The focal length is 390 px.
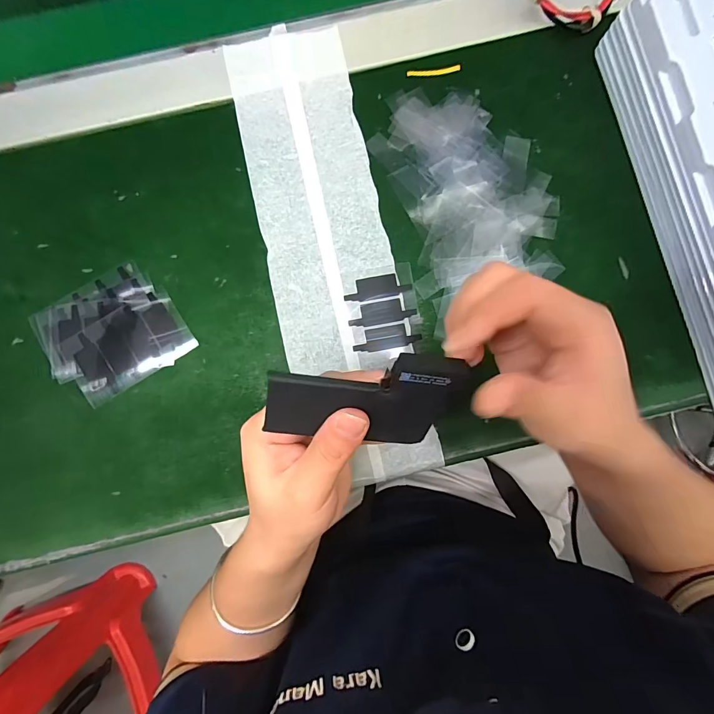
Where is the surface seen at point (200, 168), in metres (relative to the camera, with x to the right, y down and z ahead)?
(-0.117, -0.141, 0.288)

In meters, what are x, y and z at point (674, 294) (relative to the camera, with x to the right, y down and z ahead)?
(0.230, -0.046, 0.281)

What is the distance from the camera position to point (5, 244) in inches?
11.18

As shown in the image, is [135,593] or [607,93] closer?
[607,93]

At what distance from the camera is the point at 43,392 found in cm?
27.5

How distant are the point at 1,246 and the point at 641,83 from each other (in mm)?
466

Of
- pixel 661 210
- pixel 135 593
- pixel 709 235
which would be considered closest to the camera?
pixel 709 235

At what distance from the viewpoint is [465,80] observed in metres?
0.290

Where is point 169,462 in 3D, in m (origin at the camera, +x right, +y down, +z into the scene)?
(-0.130, 0.073, 0.269)

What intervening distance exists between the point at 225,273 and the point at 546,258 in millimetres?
235

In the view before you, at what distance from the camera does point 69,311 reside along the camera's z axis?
28.1cm

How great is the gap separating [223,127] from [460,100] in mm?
179

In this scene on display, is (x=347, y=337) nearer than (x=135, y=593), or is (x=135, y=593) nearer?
(x=347, y=337)

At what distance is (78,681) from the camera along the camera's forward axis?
0.719 metres

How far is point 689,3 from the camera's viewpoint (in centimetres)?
24.3

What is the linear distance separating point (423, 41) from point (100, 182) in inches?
10.39

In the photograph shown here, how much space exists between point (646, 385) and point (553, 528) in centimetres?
30.5

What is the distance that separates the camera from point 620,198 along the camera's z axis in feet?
0.953

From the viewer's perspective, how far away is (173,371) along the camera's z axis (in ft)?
0.916

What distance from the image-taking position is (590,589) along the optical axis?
249 millimetres

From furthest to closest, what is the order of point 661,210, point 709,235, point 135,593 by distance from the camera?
point 135,593, point 661,210, point 709,235

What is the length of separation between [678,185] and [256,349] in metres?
0.306
